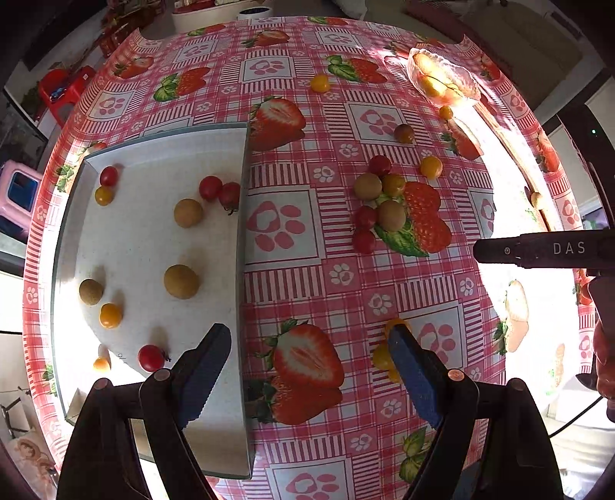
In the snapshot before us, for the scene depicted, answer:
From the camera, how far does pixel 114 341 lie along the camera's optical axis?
15.1cm

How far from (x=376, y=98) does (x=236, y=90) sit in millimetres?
174

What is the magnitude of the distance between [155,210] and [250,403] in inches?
7.35

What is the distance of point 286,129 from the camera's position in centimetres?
21.4

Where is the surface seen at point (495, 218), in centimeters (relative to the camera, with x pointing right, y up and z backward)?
(22.2, 5.3, -21.7)

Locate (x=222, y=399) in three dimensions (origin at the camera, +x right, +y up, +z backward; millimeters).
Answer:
(-68, -107, -154)

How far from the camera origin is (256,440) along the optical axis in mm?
151

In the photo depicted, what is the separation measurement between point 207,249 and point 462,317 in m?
0.24

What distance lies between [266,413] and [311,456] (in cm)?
5.7

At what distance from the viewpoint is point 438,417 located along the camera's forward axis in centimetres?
5.4

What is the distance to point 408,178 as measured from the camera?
0.21 m

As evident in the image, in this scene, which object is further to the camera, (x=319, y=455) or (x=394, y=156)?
(x=394, y=156)

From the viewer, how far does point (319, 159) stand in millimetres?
209

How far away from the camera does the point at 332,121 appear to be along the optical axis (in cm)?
22.2

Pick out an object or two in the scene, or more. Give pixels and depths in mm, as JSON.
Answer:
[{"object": "white tray", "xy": [153, 246], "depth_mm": 174}, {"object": "strawberry-print tablecloth", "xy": [291, 230], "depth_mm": 191}]

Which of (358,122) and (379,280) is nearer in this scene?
(379,280)

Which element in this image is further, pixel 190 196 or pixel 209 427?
pixel 190 196

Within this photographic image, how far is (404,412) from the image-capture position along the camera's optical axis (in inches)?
6.50
